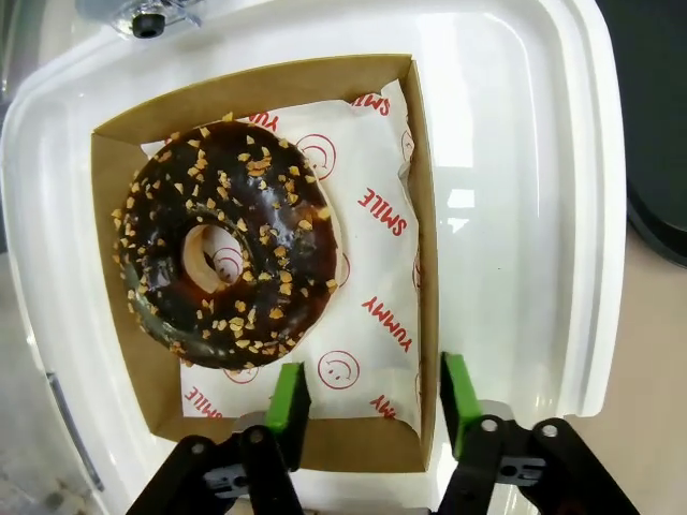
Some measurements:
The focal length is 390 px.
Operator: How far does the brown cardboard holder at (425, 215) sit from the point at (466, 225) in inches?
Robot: 0.9 inches.
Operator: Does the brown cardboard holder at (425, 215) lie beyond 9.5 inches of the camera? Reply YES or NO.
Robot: NO.
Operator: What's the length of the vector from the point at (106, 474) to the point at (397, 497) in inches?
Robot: 8.1 inches.
